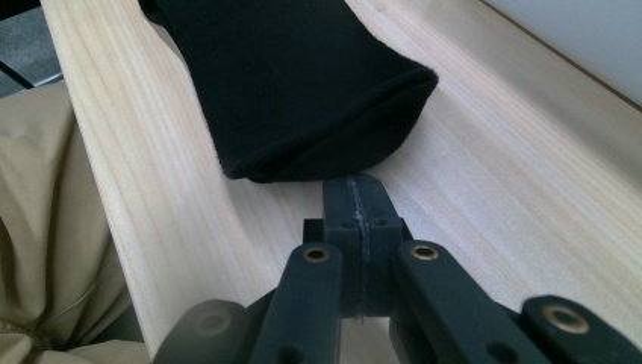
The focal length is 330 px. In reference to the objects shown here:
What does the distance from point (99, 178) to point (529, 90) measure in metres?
0.178

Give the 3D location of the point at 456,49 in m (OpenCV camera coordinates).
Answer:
(0.061, -0.059, 0.147)

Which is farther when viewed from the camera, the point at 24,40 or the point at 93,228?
the point at 24,40

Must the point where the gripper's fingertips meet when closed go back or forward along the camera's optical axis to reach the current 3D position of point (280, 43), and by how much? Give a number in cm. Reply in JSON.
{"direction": "forward", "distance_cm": 2.9}

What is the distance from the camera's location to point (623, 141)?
118 millimetres

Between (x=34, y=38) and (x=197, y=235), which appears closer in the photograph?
(x=197, y=235)

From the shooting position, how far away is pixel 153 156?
13.5 centimetres

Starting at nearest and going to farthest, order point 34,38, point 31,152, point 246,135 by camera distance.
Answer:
1. point 246,135
2. point 31,152
3. point 34,38

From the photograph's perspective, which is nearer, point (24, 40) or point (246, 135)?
point (246, 135)

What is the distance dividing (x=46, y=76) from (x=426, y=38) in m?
1.304

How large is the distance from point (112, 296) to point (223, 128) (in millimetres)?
227

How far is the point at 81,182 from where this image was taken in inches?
9.09

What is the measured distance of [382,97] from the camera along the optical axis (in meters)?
0.098

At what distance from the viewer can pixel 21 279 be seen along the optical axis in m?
0.212

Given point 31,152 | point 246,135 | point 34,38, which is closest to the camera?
point 246,135

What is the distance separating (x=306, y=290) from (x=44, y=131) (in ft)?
0.847

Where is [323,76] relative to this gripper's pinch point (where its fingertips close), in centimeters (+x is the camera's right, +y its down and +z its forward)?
(-0.8, -4.6, 1.0)

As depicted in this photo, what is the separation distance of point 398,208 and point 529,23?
0.339ft

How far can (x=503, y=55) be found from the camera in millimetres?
143

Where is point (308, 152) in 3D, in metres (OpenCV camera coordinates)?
(-0.004, -0.008, 0.095)

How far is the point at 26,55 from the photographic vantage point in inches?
43.19

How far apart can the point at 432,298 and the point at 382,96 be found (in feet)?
0.203

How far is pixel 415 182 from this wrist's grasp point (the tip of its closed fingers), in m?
0.027

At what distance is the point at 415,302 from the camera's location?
5.9 centimetres

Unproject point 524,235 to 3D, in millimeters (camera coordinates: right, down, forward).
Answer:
(67, 18, 107)

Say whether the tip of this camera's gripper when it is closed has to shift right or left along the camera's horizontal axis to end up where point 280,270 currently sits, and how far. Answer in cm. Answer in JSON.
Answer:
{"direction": "left", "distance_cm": 2.2}

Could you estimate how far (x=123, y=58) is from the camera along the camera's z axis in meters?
0.164
